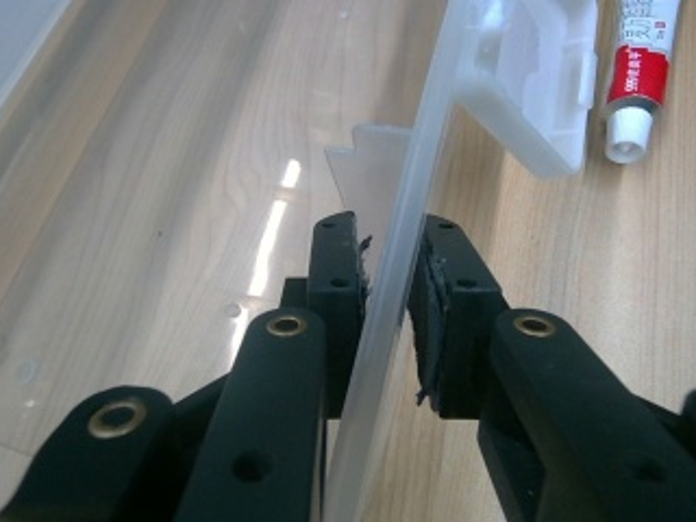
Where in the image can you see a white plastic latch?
(531, 83)

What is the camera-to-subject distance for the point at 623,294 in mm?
167

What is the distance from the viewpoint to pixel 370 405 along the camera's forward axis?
8.4 centimetres

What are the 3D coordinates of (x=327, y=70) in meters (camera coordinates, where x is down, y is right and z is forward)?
(-0.093, -0.010, 0.230)

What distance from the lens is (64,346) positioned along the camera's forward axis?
0.193 meters

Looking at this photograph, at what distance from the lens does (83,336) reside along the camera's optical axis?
0.633 feet

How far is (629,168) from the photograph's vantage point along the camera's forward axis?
186 millimetres

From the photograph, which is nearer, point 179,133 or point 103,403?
point 103,403

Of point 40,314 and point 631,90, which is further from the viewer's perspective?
point 40,314

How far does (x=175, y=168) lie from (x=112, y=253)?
4.8 centimetres

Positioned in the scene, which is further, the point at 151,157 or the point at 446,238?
the point at 151,157

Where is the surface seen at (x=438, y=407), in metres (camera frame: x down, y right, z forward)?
(0.027, 0.016, 0.085)

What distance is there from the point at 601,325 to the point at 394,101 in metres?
0.128

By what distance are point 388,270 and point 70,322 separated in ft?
0.539

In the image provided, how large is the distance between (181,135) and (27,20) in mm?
147

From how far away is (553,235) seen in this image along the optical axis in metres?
0.180

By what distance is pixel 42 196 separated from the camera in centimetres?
22.5

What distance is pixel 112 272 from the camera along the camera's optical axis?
0.203m
